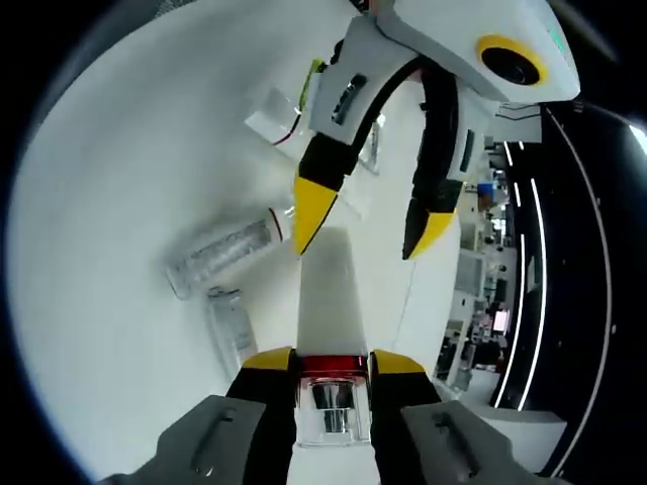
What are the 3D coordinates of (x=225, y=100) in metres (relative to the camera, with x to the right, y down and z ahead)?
(-0.091, -0.127, 0.128)

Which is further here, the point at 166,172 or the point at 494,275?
the point at 494,275

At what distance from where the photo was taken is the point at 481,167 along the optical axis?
2.53 metres

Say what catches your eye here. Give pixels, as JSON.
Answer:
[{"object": "clear bottle", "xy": [217, 255]}]

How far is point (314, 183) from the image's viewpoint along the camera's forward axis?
0.10 m

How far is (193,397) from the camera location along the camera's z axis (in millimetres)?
117

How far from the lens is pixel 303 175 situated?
0.10m

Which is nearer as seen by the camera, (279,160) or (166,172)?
(166,172)

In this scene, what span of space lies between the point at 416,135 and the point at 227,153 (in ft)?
1.57

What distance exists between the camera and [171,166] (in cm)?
10.7

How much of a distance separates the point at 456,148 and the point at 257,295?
0.18 meters

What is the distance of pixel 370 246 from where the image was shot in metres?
0.30

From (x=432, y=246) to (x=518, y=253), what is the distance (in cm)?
495.7

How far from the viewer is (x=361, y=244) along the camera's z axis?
281 mm

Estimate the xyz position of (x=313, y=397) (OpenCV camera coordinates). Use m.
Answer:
(-0.011, 0.073, 0.090)

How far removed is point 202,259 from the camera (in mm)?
109

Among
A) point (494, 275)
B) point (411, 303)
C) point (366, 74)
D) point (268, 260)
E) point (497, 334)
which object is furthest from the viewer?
point (494, 275)
